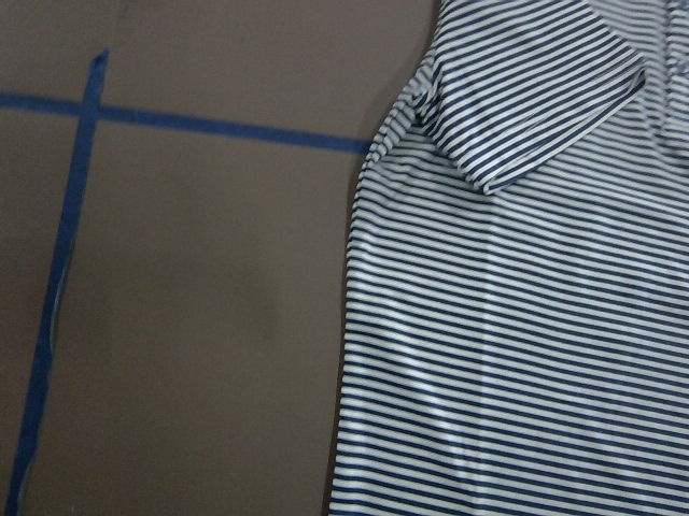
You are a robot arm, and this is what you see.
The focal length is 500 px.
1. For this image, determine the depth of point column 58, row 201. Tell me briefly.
The z-distance from the camera to point column 58, row 201 is 11.1 in.
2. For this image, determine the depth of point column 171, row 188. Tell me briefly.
The z-distance from the camera to point column 171, row 188 is 11.5 in.
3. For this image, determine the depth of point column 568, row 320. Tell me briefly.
The z-distance from the camera to point column 568, row 320 is 12.2 in.
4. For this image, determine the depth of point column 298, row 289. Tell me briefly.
The z-distance from the camera to point column 298, row 289 is 11.5 in.
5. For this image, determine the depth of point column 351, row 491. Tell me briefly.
The z-distance from the camera to point column 351, row 491 is 10.9 in.
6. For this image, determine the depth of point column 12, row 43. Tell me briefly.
The z-distance from the camera to point column 12, row 43 is 11.5 in.
